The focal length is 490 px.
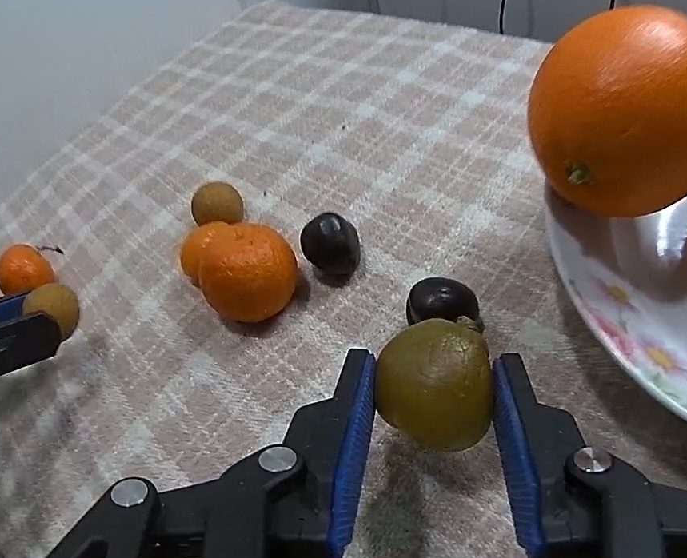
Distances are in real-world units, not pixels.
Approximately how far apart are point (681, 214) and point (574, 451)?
5.17 inches

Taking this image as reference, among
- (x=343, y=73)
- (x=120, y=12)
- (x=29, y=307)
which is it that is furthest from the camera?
(x=120, y=12)

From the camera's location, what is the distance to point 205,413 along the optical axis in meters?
0.175

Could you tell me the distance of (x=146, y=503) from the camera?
72 mm

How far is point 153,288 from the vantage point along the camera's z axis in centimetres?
22.6

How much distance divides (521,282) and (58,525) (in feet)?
0.691

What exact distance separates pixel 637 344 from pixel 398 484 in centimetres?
8.1

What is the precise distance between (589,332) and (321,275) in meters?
0.107

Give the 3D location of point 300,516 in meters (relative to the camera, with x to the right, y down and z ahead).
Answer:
(-0.008, 0.038, 0.073)

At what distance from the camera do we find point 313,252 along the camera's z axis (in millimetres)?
191

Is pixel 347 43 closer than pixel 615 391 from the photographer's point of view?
No

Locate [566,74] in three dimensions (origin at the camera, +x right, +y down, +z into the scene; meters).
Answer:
(0.060, -0.056, 0.117)

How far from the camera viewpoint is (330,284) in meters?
0.198

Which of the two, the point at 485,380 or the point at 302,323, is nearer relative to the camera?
the point at 485,380

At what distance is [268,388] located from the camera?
17.5 centimetres

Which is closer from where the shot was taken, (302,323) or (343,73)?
(302,323)

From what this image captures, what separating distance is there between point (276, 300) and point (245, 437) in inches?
2.04

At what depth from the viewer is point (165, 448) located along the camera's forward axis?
0.558 feet

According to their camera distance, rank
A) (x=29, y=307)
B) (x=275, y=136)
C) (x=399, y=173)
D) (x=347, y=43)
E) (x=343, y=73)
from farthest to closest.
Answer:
(x=347, y=43)
(x=343, y=73)
(x=275, y=136)
(x=399, y=173)
(x=29, y=307)

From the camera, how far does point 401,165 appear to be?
9.05 inches

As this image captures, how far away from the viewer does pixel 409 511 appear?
134 mm

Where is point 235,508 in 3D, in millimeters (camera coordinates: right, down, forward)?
(-18, 36, 71)

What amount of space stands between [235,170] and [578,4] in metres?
0.376
